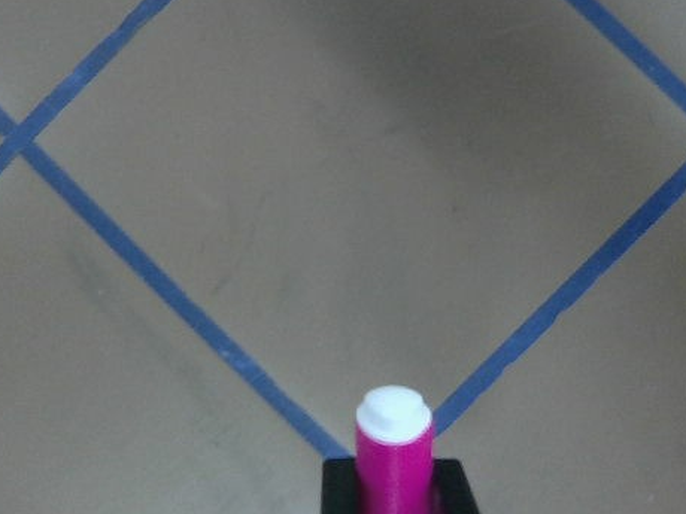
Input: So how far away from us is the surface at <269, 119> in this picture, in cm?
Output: ~33.2 centimeters
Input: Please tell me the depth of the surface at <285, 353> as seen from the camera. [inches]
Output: ~13.0 inches
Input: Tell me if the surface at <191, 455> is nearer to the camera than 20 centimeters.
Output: No
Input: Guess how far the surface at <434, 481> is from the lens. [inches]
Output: ~5.8 inches
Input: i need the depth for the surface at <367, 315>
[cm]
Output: ~33.0 centimeters
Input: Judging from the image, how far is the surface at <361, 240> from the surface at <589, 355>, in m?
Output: ~0.120 meters
